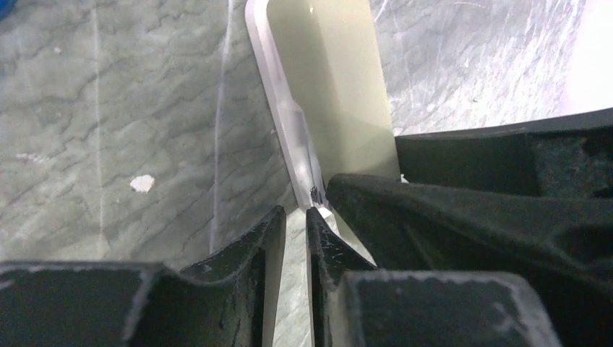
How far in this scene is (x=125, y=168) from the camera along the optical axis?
0.104 metres

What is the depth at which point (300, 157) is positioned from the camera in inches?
5.56

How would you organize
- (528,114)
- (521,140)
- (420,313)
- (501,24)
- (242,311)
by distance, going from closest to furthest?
(420,313) → (242,311) → (521,140) → (501,24) → (528,114)

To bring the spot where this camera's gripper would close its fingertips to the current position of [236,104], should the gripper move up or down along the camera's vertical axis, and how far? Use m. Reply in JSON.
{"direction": "up", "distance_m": 0.045}

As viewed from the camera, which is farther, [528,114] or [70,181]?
[528,114]

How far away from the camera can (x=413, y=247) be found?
0.278 feet

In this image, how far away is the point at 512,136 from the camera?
90 mm

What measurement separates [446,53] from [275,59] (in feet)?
0.446

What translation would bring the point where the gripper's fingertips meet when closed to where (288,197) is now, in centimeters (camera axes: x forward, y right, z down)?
(0.5, -0.3, -0.6)

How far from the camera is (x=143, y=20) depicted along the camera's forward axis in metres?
0.095

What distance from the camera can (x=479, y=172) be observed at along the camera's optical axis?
0.339 ft

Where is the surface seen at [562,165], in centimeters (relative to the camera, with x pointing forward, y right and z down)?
(8.4, 7.0, -0.3)

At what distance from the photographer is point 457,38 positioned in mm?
206

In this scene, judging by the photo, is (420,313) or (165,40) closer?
(420,313)

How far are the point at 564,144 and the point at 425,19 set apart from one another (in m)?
0.128

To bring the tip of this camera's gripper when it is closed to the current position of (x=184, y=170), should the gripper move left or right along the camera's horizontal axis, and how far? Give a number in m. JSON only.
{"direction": "left", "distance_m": 0.039}

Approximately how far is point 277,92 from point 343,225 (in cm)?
6.0

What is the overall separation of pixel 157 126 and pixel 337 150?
2.47 inches

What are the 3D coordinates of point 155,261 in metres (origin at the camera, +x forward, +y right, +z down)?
(0.120, -0.058, 0.033)

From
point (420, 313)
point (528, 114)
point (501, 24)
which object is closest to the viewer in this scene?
point (420, 313)

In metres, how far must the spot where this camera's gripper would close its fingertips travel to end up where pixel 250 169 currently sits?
0.030

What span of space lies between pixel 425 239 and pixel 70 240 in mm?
109

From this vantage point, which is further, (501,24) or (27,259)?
(501,24)

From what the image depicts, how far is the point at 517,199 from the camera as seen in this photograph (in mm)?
63

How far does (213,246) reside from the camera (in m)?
0.135

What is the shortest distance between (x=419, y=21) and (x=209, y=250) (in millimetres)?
166

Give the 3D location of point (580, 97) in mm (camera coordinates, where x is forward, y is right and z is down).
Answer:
(430, 382, -109)
